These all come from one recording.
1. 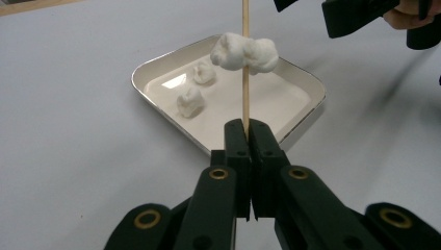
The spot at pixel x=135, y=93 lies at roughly 22.1 cm from the camera.
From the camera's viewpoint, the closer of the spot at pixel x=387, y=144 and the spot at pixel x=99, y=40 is the spot at pixel x=387, y=144.
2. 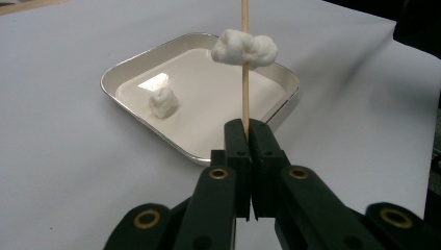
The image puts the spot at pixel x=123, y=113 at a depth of 20.2 cm.
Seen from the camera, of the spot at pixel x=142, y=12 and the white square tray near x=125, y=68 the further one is the spot at pixel x=142, y=12.
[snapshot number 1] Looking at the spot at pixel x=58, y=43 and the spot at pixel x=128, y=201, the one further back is the spot at pixel x=58, y=43.
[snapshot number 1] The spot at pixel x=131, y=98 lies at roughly 21.5 cm from the camera.
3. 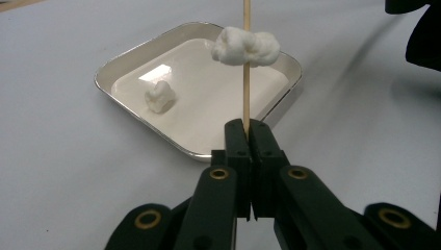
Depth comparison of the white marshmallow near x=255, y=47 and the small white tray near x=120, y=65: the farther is the small white tray.
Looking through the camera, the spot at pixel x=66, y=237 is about 12.8 cm away.
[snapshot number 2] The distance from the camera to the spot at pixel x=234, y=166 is 7.7 cm.
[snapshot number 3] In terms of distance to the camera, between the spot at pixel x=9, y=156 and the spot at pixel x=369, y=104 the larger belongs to the spot at pixel x=369, y=104.
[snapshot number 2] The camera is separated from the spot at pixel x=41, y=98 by 20.6 cm.
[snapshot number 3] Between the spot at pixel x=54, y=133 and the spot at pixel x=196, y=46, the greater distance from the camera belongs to the spot at pixel x=196, y=46.
